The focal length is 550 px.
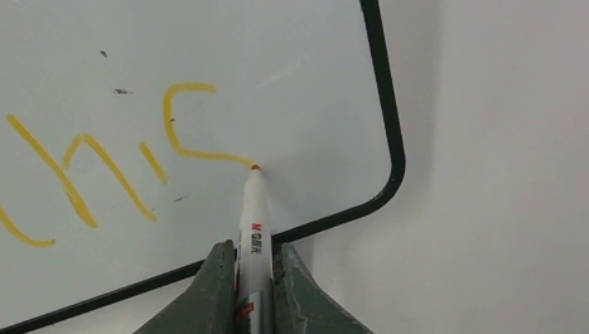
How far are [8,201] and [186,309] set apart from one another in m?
0.128

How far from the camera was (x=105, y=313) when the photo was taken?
0.239 meters

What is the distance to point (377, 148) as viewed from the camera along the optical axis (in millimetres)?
219

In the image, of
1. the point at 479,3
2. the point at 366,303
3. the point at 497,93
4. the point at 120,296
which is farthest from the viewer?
the point at 479,3

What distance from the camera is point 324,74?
0.199 metres

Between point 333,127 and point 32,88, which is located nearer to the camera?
point 32,88

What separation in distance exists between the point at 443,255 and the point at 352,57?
0.107 metres

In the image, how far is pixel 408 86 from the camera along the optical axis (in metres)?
0.291

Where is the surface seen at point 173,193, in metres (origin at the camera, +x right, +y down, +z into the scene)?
(-0.046, 0.010, 0.205)

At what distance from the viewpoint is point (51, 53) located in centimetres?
17.2

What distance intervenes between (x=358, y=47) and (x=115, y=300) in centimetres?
14.0

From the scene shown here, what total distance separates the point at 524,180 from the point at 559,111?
0.146ft

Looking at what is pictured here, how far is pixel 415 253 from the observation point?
0.827ft

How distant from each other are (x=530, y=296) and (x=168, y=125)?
0.172m

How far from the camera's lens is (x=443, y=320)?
0.784ft

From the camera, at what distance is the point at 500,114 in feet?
0.925

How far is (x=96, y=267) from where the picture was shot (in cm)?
21.1

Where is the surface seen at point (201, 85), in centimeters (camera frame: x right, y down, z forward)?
(-3.3, -2.8, 18.9)

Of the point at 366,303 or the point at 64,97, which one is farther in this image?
the point at 366,303

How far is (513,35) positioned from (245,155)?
0.180 m

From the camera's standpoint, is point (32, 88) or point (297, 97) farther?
point (297, 97)

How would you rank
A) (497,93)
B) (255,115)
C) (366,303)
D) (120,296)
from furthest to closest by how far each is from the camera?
(497,93) → (366,303) → (120,296) → (255,115)

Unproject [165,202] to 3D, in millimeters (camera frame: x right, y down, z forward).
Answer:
(-49, 14, 206)
